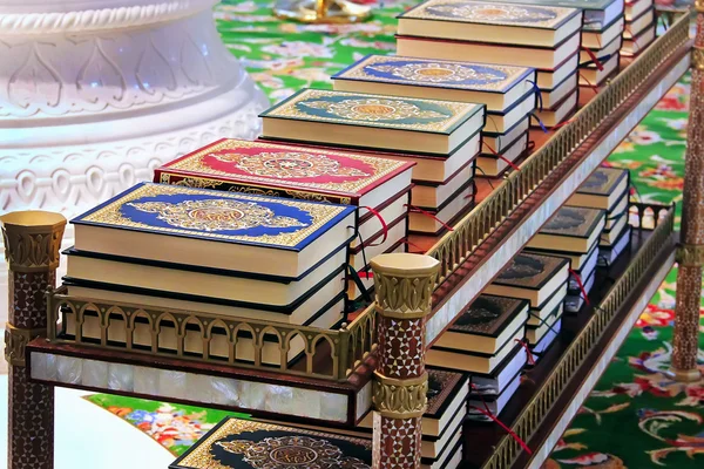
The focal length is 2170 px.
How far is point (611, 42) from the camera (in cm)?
281.3
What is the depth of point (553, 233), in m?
2.83
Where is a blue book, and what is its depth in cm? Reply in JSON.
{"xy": [215, 230], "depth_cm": 179.6}
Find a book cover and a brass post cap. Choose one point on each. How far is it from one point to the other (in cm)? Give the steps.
Book cover: pixel (217, 216), depth ~ 184.1 cm
Brass post cap: pixel (405, 265), depth ~ 171.1 cm
Offset in the image plane ~ 16.1 cm
Depth offset = 184.1 - 171.1 = 13.0 cm
Straight-line distance = sqrt(offset in the image plane**2 + depth offset**2) = sqrt(16.1**2 + 13.0**2) = 20.7 cm
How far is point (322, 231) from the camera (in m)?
1.80
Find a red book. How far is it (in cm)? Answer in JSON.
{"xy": [290, 171], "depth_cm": 199.1}
